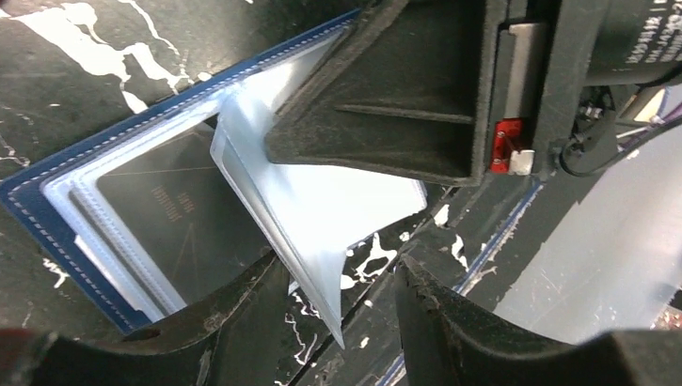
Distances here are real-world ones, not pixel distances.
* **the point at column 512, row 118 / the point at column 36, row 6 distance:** 15.1 cm
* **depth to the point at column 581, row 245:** 37.5 cm
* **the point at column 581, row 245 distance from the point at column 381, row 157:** 31.5 cm
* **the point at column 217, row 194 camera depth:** 17.5 cm
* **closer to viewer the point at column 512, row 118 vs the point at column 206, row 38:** the point at column 512, row 118
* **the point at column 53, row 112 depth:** 13.7 cm
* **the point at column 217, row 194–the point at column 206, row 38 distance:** 6.2 cm
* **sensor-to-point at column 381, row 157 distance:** 15.0 cm
